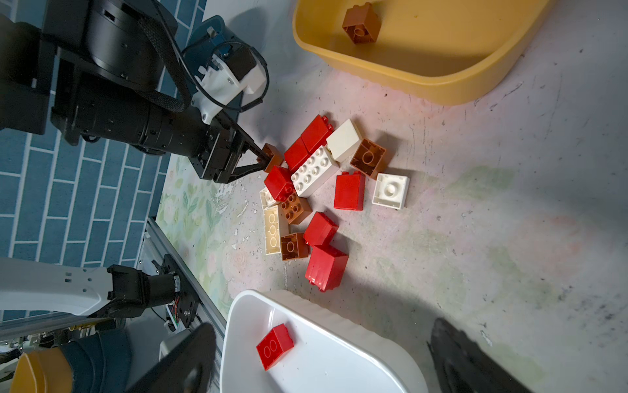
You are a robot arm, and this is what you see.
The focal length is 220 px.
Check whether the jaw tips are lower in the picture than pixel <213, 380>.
No.
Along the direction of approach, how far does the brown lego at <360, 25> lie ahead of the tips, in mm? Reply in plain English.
Depth-wise, along the approach, the brown lego at <360, 25> lies in front of the fingers by 252 mm.
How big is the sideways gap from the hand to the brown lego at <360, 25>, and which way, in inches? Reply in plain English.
To line the gripper up with the brown lego at <360, 25>, it needs to move 1.9 in to the right.
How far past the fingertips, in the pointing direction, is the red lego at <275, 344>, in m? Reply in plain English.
Along the gripper's pointing direction, the red lego at <275, 344> lies ahead of the fingertips by 0.121 m.
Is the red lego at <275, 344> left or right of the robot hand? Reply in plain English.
Relative to the gripper, the red lego at <275, 344> is on the left.
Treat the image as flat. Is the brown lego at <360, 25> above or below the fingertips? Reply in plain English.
The brown lego at <360, 25> appears above the fingertips in the image.
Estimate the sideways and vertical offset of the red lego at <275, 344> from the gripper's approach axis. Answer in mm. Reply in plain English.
Aligning the claw with the red lego at <275, 344> in gripper coordinates takes 55 mm to the left and 200 mm down.
